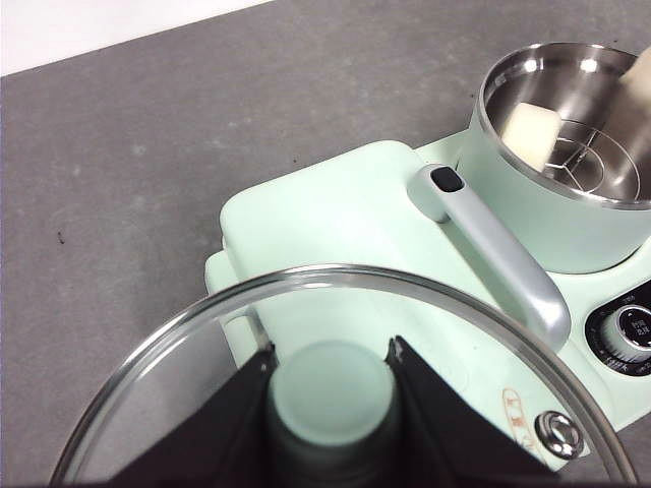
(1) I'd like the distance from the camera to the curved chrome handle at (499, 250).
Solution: 271 millimeters
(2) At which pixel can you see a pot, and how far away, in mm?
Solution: (548, 218), 300 millimeters
